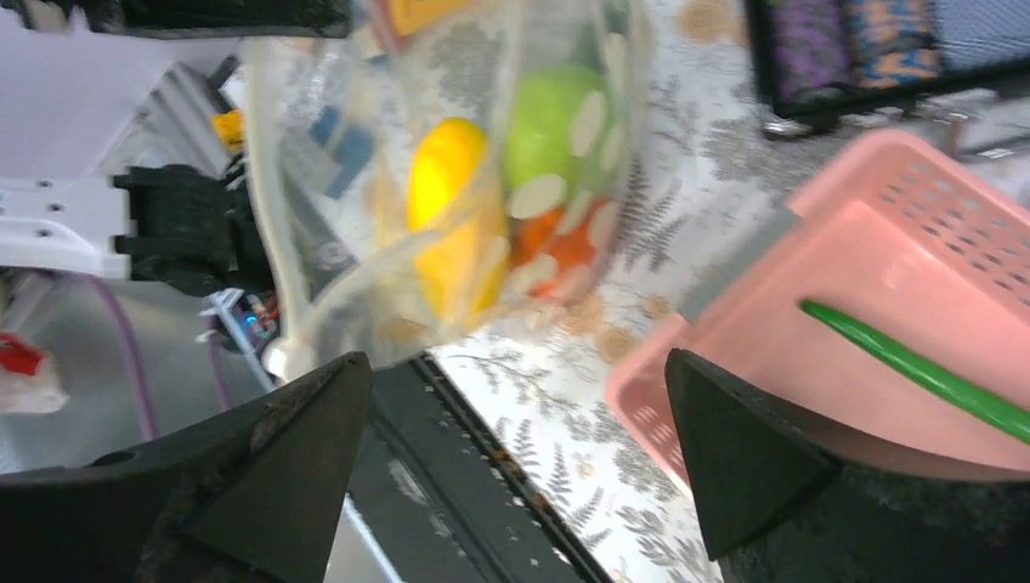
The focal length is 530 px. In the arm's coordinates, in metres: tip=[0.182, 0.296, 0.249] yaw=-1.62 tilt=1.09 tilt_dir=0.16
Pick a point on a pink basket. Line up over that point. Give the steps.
Pink basket: at (849, 279)
Spot straight below the gripper: (624, 376)
Error right in the image ≈ 0.131 m
Error up in the image ≈ 0.062 m
Image right, in the arm's axes = (cos(yaw), sin(yaw)) = (cos(-1.62), sin(-1.62)) = (-0.049, -0.999)
Image up, in the arm's axes = (-sin(yaw), cos(yaw)) = (0.999, -0.049)
Move = error right · image right + error up · image up = 0.131 · (-0.049, -0.999) + 0.062 · (0.999, -0.049) = (0.056, -0.134) m
Target = tip + move = (0.182, 0.296) + (0.056, -0.134) = (0.238, 0.162) m
Distance to move = √(0.056² + (-0.134)²) = 0.145 m
Lined up before moving (within 0.02 m)? 0.145 ≥ 0.02, so no
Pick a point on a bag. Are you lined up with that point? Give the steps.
Bag: at (364, 182)
Spot straight below the gripper: (624, 376)
Error right in the image ≈ -0.248 m
Error up in the image ≈ 0.182 m
Image right, in the arm's axes = (cos(yaw), sin(yaw)) = (cos(-1.62), sin(-1.62)) = (-0.049, -0.999)
Image up, in the arm's axes = (-sin(yaw), cos(yaw)) = (0.999, -0.049)
Move = error right · image right + error up · image up = -0.248 · (-0.049, -0.999) + 0.182 · (0.999, -0.049) = (0.194, 0.239) m
Target = tip + move = (0.182, 0.296) + (0.194, 0.239) = (0.376, 0.535) m
Distance to move = √(0.194² + 0.239²) = 0.308 m
Lined up (within 0.02 m)? 0.308 ≥ 0.02, so no
